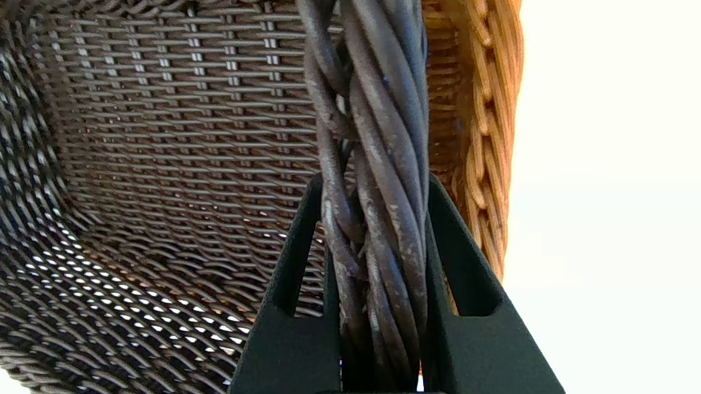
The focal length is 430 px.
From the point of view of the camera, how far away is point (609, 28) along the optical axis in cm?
20.2

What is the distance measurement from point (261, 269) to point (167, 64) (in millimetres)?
119

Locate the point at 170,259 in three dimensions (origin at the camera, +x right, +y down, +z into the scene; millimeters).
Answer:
(-105, 37, 245)

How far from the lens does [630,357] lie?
25.1cm

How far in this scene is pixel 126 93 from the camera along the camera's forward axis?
0.766ft

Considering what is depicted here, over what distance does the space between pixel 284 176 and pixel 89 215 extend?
0.16 metres

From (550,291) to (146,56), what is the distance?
0.862ft

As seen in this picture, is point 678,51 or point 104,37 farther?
point 104,37

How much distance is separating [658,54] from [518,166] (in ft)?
0.26

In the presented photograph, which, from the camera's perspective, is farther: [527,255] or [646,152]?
[527,255]

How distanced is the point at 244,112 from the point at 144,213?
0.331 ft

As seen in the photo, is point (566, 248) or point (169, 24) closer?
point (169, 24)

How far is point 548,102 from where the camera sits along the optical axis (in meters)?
0.22

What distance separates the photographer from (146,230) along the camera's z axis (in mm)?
259

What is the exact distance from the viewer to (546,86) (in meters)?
0.22

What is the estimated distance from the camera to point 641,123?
8.23 inches

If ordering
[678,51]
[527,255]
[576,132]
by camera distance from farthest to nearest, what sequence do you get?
[527,255] > [576,132] > [678,51]

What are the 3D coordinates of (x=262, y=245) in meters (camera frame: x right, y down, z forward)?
(-0.048, 0.026, 0.231)

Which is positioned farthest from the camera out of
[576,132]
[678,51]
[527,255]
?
[527,255]

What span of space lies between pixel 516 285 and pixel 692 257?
86 mm

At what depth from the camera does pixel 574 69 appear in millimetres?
214

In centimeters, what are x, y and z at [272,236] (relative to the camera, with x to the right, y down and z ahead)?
(-4.2, 2.1, 22.7)

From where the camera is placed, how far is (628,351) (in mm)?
250
